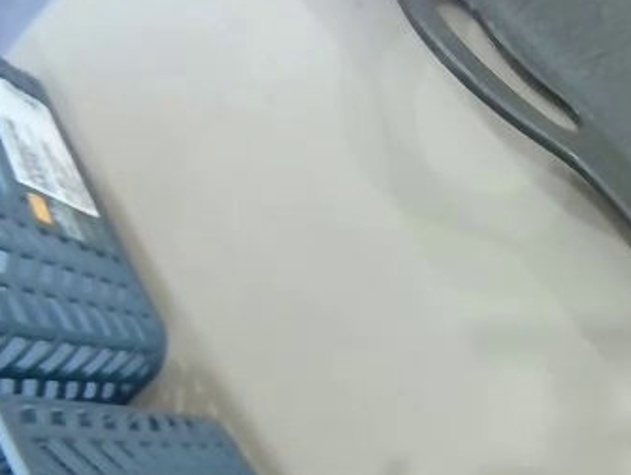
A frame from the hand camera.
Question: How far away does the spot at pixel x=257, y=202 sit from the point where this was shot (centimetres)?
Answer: The depth is 28.8 cm.

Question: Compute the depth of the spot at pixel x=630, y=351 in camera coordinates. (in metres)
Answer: About 0.218 m from the camera.

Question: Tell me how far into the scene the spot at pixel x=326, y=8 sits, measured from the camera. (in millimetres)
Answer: 296 mm.

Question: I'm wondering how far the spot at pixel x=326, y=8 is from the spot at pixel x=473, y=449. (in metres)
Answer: Best guess: 0.197 m.

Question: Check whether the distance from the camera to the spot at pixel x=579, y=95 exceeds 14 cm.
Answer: yes

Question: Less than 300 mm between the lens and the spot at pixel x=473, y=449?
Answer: yes

